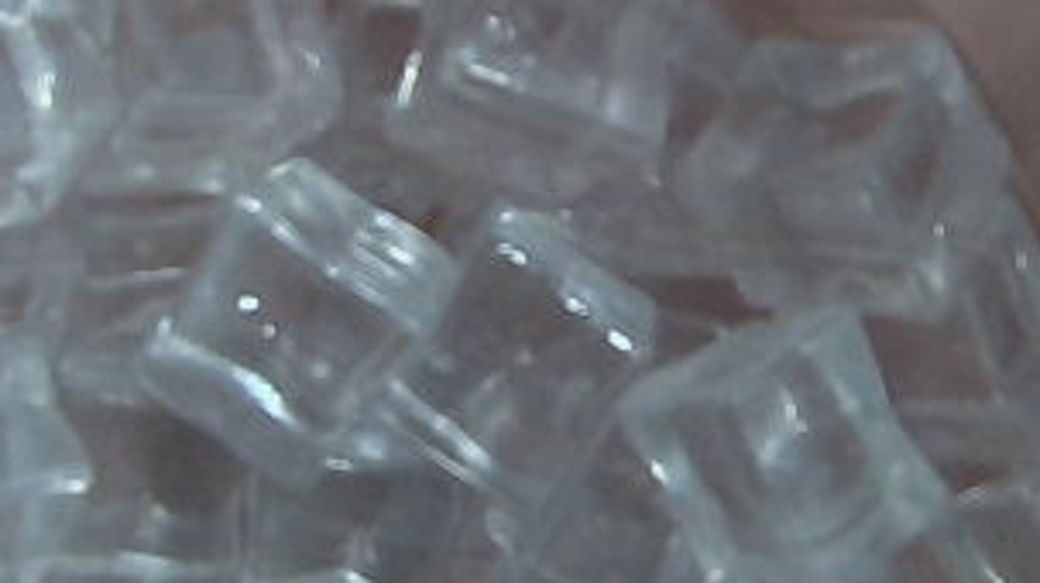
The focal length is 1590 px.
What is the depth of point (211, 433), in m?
0.16
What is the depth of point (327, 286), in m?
0.16
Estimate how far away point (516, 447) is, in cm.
16.2
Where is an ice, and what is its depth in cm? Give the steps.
Location: (530, 94)
Edges: (426, 5), (663, 73)
Size in pixels = sqrt((663 - 426)^2 + (73 - 5)^2) = 247 px
True size: about 2.3 cm
Depth = focal length * true size / size in pixels = 1590 * 2.3 / 247 = 14.8 cm
